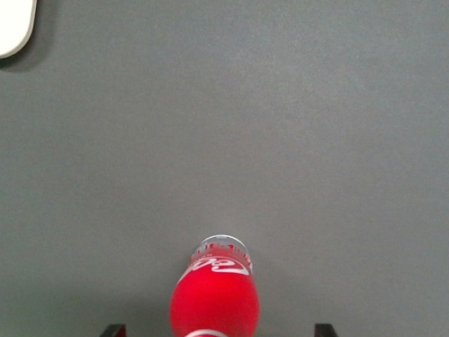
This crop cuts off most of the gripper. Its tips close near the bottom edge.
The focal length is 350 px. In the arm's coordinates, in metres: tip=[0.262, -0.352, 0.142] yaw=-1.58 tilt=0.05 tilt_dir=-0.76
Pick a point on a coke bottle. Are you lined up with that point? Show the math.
Coke bottle: pixel (213, 319)
Spot straight below the gripper: (216, 332)
Offset right in the picture ≈ -0.001 m
Offset up in the picture ≈ 0.006 m
Picture right, in the arm's axes = (cos(yaw), sin(yaw)) = (cos(-1.58), sin(-1.58)) = (-0.009, -1.000)
Picture up, in the arm's axes = (-sin(yaw), cos(yaw)) = (1.000, -0.009)
Move = offset right · picture right + offset up · picture up = -0.001 · (-0.009, -1.000) + 0.006 · (1.000, -0.009) = (0.006, 0.001) m
New position = tip + move = (0.262, -0.352) + (0.006, 0.001) = (0.268, -0.351) m
Distance to move = √(0.006² + 0.001²) = 0.006 m
Lined up (within 0.02 m)? 0.006 < 0.02, so yes
